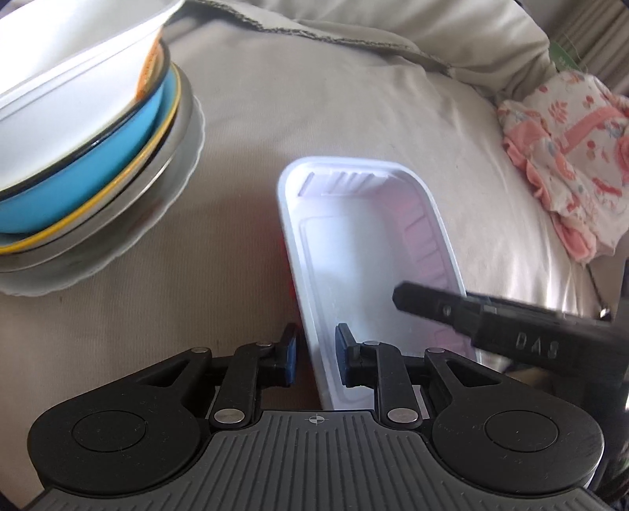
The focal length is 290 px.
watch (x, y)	watch not found
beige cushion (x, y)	(315, 98)
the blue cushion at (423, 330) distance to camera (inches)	no blue cushion visible
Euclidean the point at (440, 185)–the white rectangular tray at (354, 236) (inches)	6
